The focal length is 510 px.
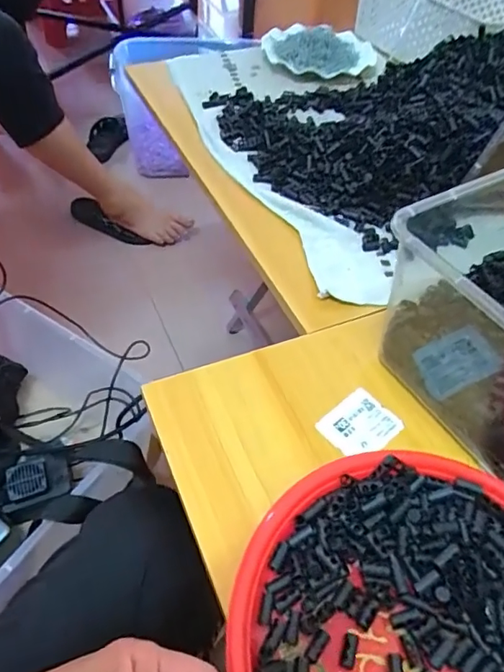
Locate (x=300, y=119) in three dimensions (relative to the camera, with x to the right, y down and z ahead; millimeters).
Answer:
(68, -303, 712)

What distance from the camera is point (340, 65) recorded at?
31.18 inches

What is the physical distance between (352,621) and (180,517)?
0.529ft

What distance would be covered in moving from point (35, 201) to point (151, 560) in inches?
43.92

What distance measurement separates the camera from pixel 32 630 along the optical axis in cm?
36.9

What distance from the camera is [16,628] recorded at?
0.368 meters

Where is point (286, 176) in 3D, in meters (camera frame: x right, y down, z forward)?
(0.042, -0.190, 0.609)

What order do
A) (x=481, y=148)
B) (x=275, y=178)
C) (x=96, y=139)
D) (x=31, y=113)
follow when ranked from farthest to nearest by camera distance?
1. (x=96, y=139)
2. (x=31, y=113)
3. (x=275, y=178)
4. (x=481, y=148)

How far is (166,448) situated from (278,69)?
637 mm

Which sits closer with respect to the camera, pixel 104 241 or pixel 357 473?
pixel 357 473

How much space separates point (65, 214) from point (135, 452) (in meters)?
0.913

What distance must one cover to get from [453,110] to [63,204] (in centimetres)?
96.9

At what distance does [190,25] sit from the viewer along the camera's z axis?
171.0cm

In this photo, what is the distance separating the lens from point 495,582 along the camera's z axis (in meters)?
0.328

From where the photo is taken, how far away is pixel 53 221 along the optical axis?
129.7cm

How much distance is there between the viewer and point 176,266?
1.239 metres

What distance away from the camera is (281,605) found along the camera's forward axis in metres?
0.324

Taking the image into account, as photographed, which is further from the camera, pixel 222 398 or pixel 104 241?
pixel 104 241

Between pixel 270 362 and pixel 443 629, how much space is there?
0.779 ft

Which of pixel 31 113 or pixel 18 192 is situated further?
pixel 18 192

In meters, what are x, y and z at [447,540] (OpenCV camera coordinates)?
(0.131, 0.137, 0.341)

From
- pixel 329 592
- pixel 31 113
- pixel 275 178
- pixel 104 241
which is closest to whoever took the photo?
pixel 329 592

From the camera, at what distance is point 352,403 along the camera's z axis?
0.430 meters
